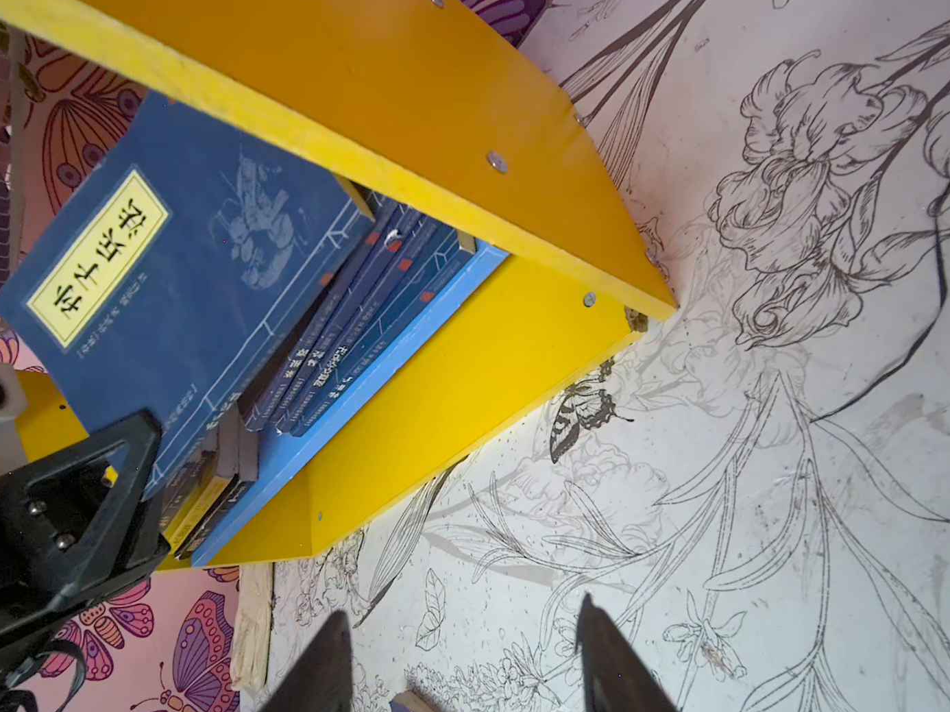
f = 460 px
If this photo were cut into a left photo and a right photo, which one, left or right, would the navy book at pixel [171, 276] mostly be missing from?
Right.

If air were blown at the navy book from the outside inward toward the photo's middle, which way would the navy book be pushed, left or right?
Right.

